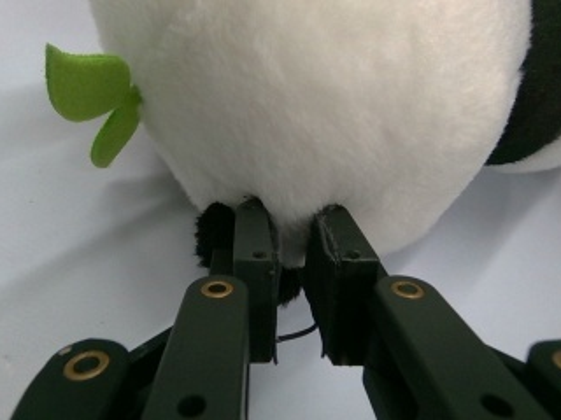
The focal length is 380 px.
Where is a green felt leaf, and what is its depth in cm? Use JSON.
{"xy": [90, 93], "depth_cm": 8.6}
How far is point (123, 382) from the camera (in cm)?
5.7
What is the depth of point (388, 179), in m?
0.099
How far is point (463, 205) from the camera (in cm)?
20.9
